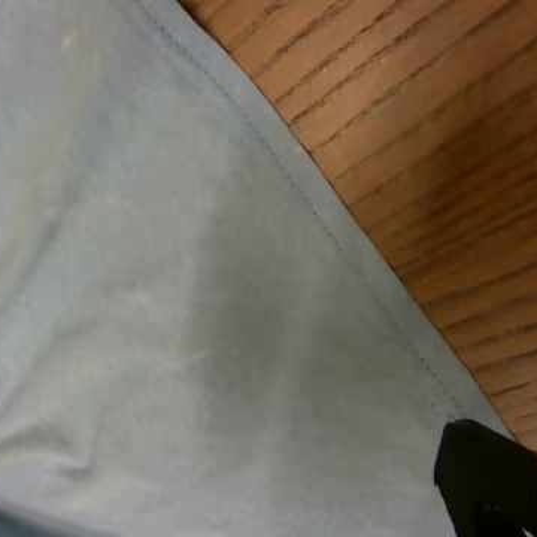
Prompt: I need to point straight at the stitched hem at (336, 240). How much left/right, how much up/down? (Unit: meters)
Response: 0.040 m to the right; 0.013 m up

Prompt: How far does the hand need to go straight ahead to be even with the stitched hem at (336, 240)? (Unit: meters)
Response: 0.076 m

